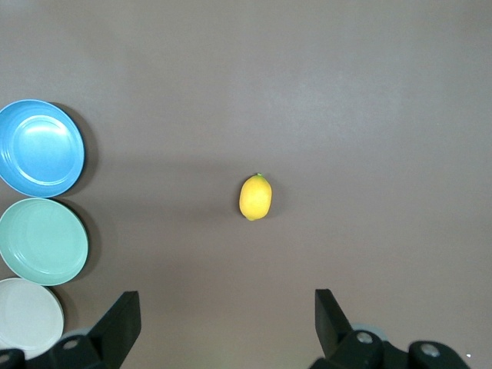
Do we move right or left to line up with the yellow lemon at pixel (x=255, y=199)? Reply in plain English. The yellow lemon at pixel (x=255, y=199) lies to the gripper's right.
Suppose you drive the end effector forward by 16 centimeters. Would you still come up short of the yellow lemon at pixel (x=255, y=199)? Yes
